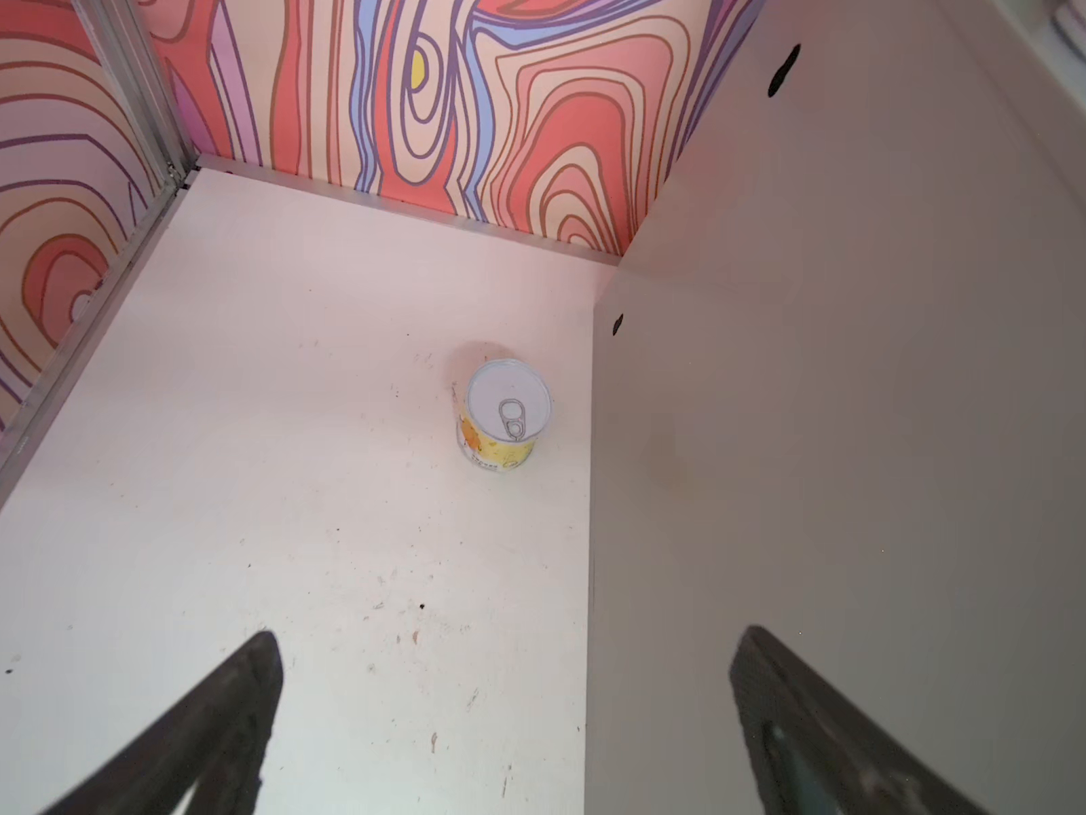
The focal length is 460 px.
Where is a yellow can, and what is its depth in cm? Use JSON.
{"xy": [506, 414], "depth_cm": 37.6}
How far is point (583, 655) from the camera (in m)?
0.361
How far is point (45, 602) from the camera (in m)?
0.309
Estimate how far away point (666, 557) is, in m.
0.280
